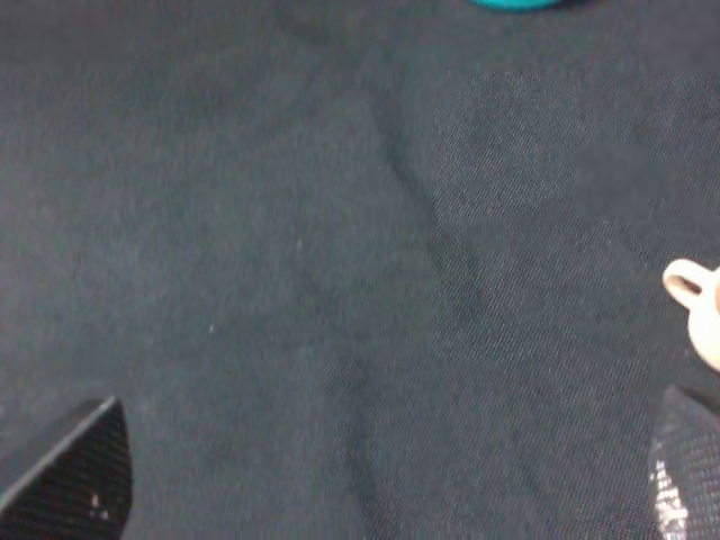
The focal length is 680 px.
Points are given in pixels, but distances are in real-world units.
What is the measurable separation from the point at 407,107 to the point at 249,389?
8.51 inches

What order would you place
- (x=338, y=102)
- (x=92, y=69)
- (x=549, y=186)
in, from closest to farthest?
(x=549, y=186)
(x=338, y=102)
(x=92, y=69)

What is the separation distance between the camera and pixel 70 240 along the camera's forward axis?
0.451m

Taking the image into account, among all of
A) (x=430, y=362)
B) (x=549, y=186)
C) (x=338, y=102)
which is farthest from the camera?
(x=338, y=102)

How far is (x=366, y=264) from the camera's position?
413mm

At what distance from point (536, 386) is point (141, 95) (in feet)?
1.131

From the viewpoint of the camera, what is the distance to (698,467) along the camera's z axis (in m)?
0.096

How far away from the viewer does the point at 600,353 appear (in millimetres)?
368

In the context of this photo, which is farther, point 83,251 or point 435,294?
point 83,251

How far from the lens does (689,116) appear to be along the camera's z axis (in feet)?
1.414

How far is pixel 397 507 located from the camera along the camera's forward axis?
1.134 ft

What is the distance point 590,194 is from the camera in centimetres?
41.5

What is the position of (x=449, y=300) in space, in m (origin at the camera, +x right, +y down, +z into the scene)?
(0.052, 0.020, 0.394)

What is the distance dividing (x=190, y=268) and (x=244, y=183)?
0.068 metres

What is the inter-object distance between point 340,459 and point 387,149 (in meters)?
0.203

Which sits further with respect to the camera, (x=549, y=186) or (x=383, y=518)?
(x=549, y=186)

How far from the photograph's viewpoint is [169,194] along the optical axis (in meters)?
0.458

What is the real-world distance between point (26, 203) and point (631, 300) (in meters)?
0.392

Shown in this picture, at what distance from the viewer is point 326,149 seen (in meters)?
0.458

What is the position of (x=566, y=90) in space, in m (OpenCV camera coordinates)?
(0.136, -0.116, 0.453)

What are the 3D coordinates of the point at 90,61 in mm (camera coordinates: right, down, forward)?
(-205, -157, 527)

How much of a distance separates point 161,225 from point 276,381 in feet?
0.449

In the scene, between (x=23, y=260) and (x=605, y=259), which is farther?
(x=23, y=260)
